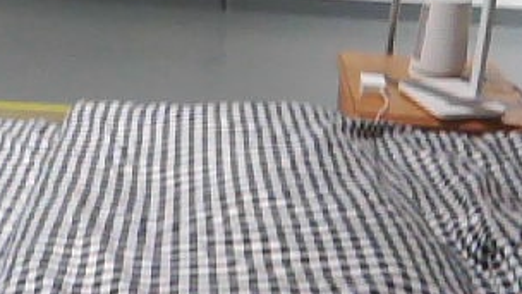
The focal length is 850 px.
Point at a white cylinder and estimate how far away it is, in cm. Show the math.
Pixel: (447, 19)
Edge pixels: (437, 75), (445, 0)
Apparent span = √((445 - 437)² + (75 - 0)²) = 75 px
Actual span ≈ 17.2 cm
Depth = focal length × actual span / apparent span = 850 × 17.2 / 75 = 194.9 cm
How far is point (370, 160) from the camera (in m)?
1.298
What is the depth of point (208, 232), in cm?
103.5
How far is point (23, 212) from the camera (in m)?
1.234
